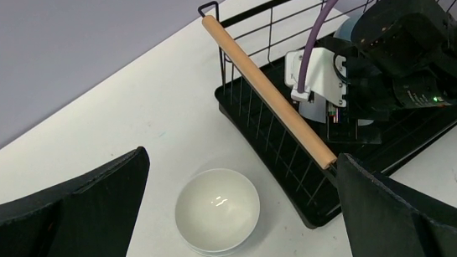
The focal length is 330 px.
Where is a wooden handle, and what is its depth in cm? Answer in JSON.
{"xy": [324, 156], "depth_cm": 33.2}
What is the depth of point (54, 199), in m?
0.086
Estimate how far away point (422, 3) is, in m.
0.267
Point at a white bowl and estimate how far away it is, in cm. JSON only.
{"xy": [217, 206], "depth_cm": 49.2}
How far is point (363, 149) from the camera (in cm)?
56.9
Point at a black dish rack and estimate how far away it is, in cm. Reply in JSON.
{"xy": [409, 131], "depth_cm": 59.3}
